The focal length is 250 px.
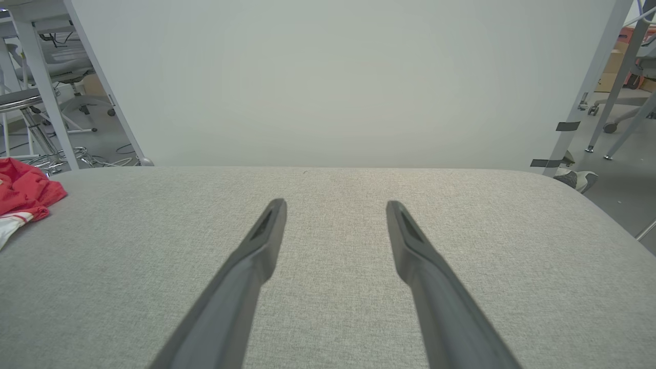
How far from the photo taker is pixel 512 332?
0.675 feet

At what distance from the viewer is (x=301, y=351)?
202 mm

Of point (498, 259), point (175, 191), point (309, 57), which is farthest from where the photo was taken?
point (309, 57)

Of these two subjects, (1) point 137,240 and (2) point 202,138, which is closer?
(1) point 137,240

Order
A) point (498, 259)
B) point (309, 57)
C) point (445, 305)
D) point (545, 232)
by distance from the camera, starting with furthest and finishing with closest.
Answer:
point (309, 57), point (545, 232), point (498, 259), point (445, 305)

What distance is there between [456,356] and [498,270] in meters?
0.256

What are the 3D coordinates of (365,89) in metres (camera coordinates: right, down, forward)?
(0.088, -0.216, 0.578)

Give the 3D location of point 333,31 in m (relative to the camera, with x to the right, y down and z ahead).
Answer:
(0.012, -0.321, 0.522)

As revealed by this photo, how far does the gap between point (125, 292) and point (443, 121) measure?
639 millimetres

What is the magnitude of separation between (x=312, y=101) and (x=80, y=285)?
52.8 cm

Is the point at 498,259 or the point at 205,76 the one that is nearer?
the point at 498,259

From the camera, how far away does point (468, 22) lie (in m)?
0.472

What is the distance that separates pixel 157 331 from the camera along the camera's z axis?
0.720 feet

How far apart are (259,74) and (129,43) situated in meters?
0.354

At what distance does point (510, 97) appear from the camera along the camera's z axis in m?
0.529

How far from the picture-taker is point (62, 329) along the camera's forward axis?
0.223 m

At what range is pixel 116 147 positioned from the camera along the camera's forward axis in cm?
163.1

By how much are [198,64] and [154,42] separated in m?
0.119

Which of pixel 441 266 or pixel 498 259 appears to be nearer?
pixel 441 266

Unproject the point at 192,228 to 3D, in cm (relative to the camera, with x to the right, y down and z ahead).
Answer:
(-17.8, 6.0, 32.9)

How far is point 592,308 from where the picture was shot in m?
0.219

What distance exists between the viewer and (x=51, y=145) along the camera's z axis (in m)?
1.259

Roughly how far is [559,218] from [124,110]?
1053 millimetres
